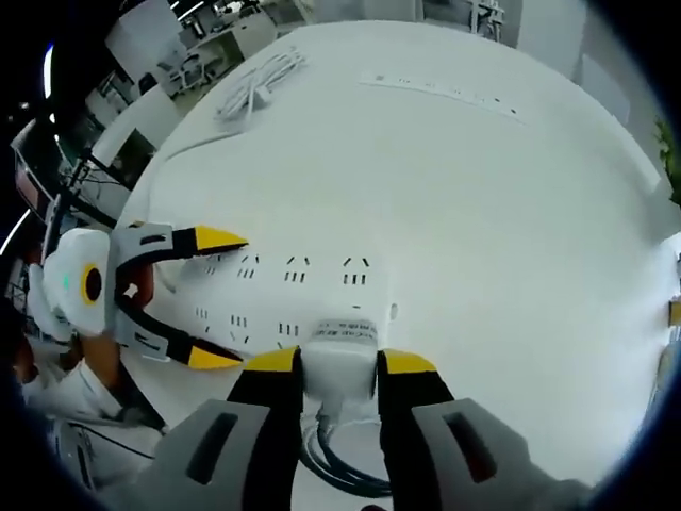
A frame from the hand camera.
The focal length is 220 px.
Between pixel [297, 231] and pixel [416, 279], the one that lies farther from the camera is pixel [297, 231].
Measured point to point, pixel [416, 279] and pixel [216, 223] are 0.23 meters apart.
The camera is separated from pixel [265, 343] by 0.18 meters.
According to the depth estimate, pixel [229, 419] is 0.05 meters from the camera.
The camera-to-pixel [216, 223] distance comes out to 0.24 meters.
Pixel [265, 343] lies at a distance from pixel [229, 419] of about 0.14 meters.
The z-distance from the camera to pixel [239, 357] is 0.18 meters.
